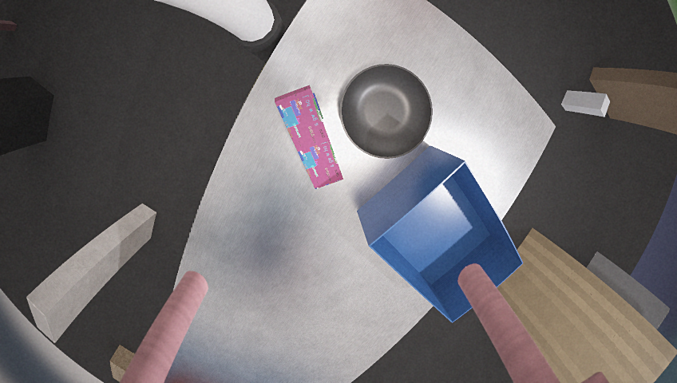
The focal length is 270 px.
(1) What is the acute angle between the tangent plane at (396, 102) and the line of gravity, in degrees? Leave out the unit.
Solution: 90
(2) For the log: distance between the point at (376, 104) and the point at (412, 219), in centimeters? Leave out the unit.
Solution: 23.7
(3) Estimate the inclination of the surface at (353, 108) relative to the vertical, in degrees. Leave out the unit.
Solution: 57
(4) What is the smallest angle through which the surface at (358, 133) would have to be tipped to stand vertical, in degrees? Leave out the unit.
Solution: 51
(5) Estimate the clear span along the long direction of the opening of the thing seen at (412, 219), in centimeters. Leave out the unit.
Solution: 27.1
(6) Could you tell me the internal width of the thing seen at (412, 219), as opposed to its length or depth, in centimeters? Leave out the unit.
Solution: 18.4
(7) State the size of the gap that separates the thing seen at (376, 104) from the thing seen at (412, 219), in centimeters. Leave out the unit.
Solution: 2.8
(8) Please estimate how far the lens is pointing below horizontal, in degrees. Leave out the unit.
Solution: 71
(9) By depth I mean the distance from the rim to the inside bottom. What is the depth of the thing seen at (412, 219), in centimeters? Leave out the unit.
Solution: 13.0
